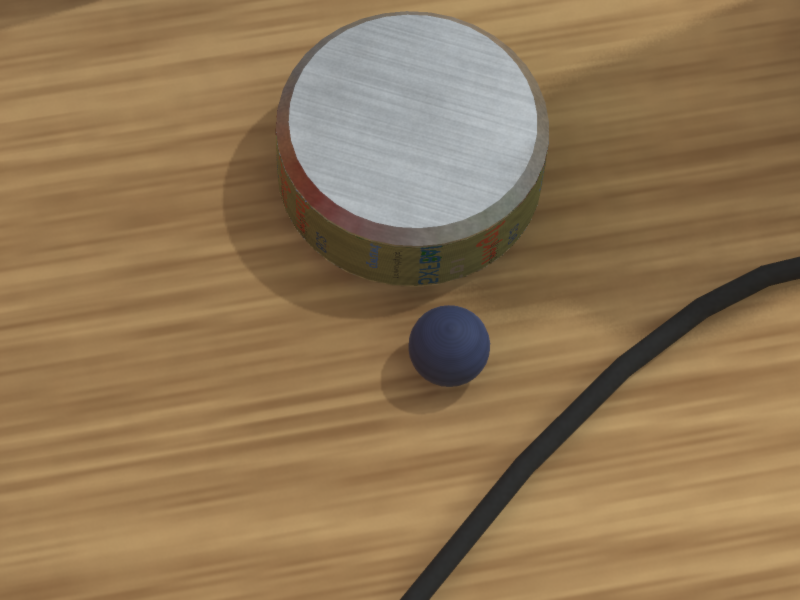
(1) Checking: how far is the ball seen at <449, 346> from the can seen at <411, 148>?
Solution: 6 centimetres.
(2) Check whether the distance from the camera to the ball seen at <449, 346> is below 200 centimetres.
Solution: Yes.
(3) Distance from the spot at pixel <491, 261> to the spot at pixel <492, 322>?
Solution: 2 centimetres.
